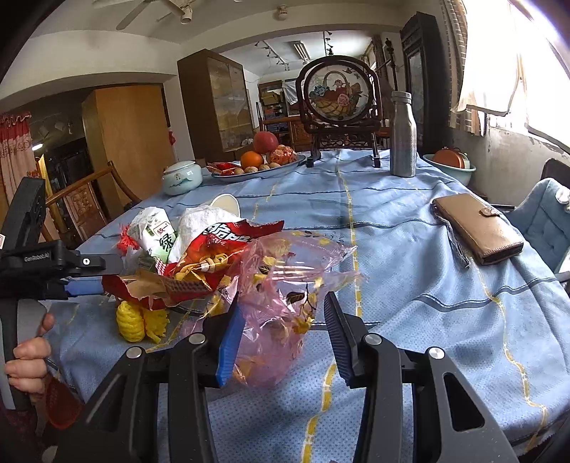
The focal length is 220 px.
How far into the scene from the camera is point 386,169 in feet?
1.776

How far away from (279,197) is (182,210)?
0.226 metres

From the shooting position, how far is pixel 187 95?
2.003 metres

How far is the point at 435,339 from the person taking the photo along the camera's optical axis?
122mm

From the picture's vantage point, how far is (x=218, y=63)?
1999 millimetres

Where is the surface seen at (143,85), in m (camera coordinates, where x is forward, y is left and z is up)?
(1.631, 1.661, 1.825)

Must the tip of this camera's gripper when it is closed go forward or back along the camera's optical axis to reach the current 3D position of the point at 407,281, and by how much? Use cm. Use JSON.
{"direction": "forward", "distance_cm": 5.6}

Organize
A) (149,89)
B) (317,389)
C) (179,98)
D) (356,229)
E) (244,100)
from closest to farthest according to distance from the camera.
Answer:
(317,389), (356,229), (149,89), (179,98), (244,100)

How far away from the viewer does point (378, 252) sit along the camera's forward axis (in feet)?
0.758

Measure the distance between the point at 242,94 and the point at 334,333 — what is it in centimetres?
364.4

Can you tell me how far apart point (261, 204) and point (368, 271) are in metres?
0.258

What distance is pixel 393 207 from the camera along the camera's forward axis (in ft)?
1.057

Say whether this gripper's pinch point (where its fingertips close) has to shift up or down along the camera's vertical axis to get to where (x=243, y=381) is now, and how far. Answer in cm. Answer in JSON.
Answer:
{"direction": "down", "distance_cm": 3.9}

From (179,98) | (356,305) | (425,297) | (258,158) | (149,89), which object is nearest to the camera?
(425,297)

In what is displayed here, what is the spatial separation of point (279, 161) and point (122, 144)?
2.056 metres

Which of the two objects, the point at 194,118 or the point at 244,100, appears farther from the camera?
the point at 244,100

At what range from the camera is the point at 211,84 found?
1.942 meters

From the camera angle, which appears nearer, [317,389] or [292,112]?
[317,389]

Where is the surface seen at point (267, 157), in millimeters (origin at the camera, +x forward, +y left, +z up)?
(631, 59, 259)

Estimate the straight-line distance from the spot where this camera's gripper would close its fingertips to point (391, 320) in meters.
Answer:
0.073

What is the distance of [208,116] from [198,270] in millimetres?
2633

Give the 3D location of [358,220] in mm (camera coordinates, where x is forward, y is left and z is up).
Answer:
(303, -104, 33)

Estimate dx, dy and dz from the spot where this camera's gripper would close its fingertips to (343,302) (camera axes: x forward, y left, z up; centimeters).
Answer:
(5.2, -4.8, -1.5)

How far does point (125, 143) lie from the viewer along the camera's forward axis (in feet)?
5.316

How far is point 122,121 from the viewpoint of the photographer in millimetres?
1515

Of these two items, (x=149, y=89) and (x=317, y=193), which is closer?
(x=317, y=193)

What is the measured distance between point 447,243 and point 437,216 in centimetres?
8.8
